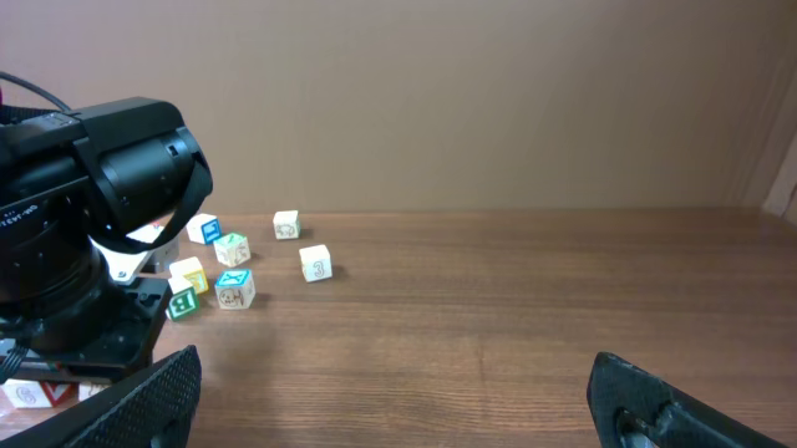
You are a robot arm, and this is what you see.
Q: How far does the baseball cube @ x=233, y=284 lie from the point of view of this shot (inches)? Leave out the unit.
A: 16.1
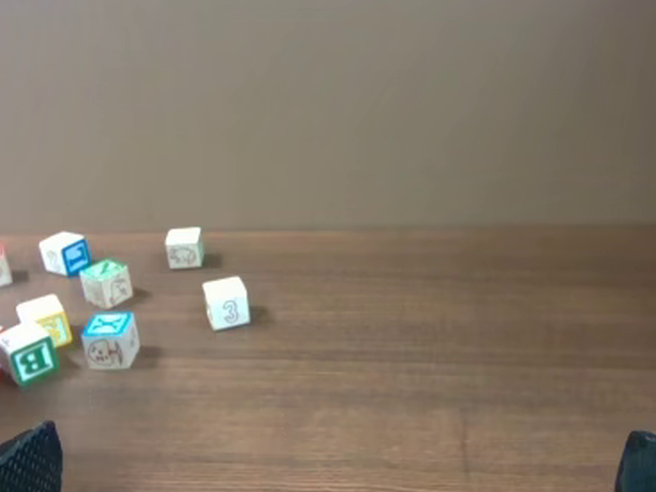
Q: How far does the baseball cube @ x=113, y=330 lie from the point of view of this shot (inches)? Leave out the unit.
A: 16.2
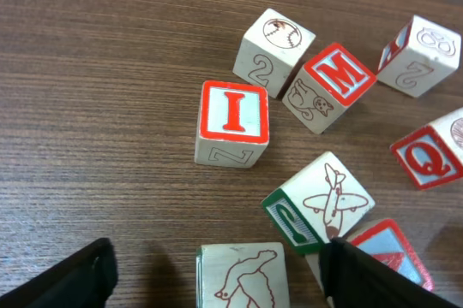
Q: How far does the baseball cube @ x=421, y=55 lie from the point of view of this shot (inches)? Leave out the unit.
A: 6.2
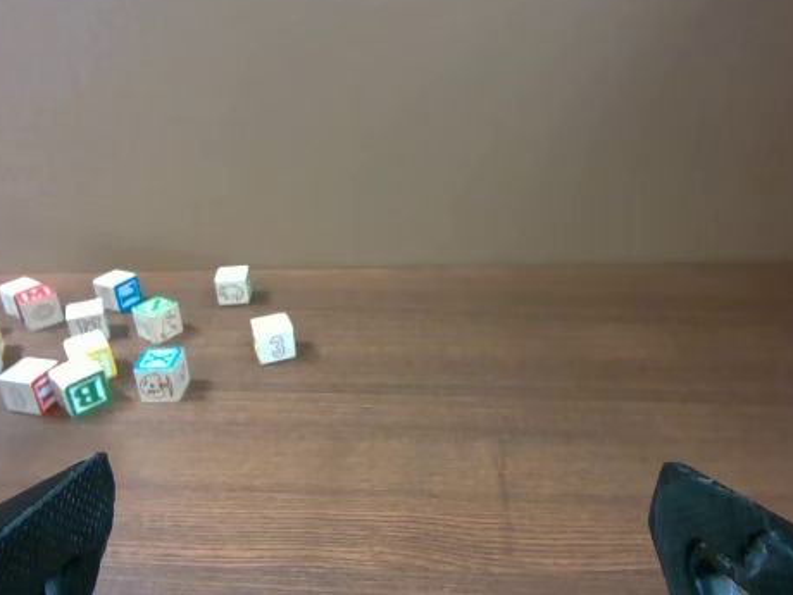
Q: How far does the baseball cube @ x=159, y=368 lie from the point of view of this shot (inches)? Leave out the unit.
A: 16.1
